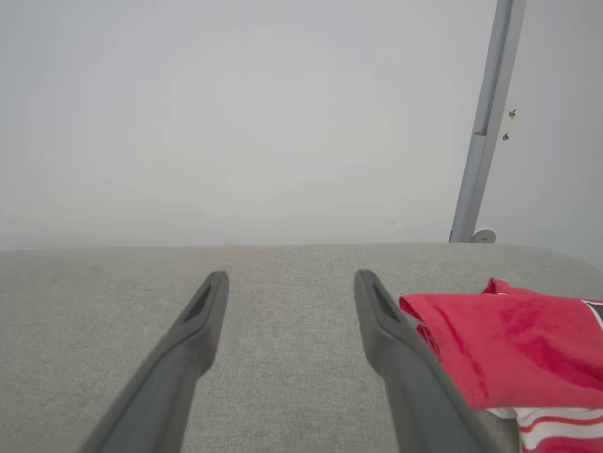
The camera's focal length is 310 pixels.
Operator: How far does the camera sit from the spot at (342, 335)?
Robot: 28.3 cm
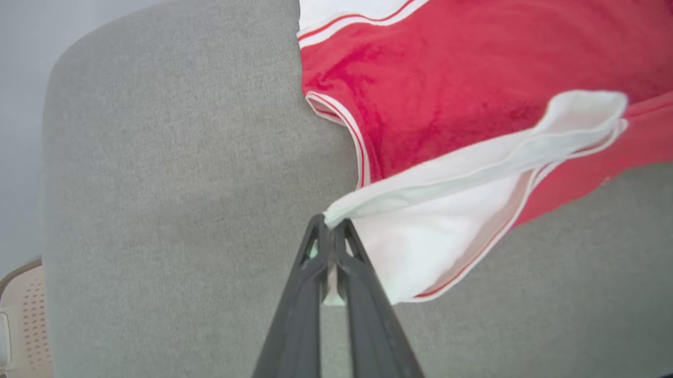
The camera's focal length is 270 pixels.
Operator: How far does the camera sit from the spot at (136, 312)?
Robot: 22.8 cm
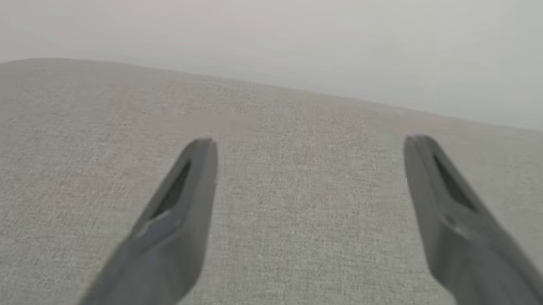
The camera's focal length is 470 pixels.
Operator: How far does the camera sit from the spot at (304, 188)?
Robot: 32.4 cm
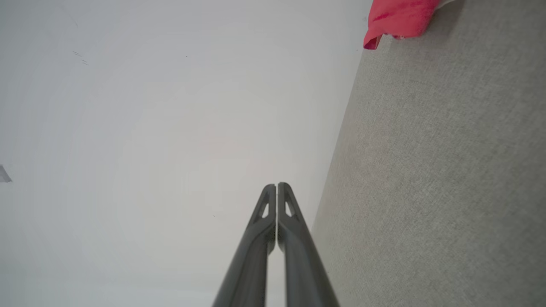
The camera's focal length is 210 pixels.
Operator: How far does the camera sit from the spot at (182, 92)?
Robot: 53.4 cm
